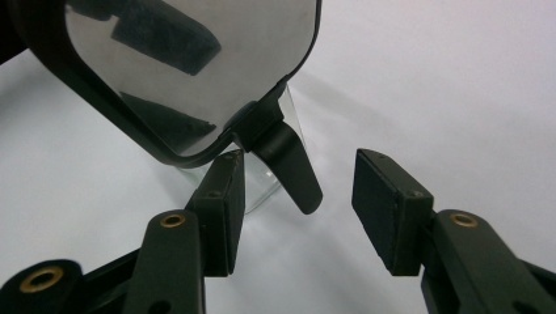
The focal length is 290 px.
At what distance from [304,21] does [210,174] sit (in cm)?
5.7

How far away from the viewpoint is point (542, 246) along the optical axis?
0.14 metres

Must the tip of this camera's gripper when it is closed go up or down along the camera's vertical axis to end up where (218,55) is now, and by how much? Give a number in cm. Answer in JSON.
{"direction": "up", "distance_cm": 3.3}

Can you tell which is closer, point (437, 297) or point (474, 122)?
point (437, 297)

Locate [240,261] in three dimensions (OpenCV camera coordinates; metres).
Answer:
(-0.022, 0.062, 0.167)

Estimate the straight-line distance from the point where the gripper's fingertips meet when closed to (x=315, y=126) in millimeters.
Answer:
101

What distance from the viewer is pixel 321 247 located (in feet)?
0.53

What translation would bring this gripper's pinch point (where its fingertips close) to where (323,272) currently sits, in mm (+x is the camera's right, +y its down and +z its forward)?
(16, 56, 41)

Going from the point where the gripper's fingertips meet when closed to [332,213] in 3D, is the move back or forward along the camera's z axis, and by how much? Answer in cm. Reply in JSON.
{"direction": "forward", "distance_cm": 5.7}

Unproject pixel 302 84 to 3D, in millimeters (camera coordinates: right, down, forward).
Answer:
(20, -59, 234)

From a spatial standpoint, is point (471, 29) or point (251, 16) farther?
point (471, 29)

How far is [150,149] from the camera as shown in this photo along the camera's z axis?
77mm

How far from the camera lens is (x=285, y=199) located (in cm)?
18.2

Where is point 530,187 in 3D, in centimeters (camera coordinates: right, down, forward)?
(13.5, 1.7, 15.1)

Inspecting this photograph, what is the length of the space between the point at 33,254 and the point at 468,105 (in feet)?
1.06

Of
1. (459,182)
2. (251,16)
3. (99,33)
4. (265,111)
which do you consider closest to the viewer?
(99,33)

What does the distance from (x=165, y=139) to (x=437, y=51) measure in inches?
8.78

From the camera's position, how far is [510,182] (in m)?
0.15

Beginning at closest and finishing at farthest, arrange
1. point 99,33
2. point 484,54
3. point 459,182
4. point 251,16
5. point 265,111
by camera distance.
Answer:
point 99,33 → point 251,16 → point 265,111 → point 459,182 → point 484,54

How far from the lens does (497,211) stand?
0.487 feet

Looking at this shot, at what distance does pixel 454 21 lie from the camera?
232 millimetres

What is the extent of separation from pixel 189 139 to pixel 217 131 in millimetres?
11

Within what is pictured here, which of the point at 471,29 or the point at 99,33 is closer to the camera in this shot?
the point at 99,33

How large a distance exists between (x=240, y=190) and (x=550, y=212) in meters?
0.16

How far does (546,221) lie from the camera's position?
141 mm

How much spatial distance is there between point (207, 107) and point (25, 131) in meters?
0.32

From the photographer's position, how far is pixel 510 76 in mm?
191
